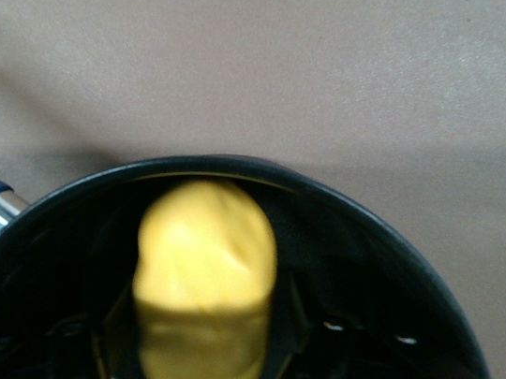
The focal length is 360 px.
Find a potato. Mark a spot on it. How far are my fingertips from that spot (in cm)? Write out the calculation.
Where the fingertips would meet: pixel (213, 287), depth ≈ 16.4 cm
Potato: pixel (205, 281), depth ≈ 13.0 cm
Ahead = object depth - fingertip depth = 13.0 - 16.4 = -3.4 cm
Right of the fingertips ≈ -0.1 cm
Down from the fingertips ≈ -1.5 cm
Total distance = √(ahead² + right² + down²) = √((-3.4)² + (-0.1)² + (-1.5)²) = 3.7 cm
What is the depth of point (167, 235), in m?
0.134
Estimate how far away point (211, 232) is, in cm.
12.9
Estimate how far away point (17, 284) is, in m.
0.130
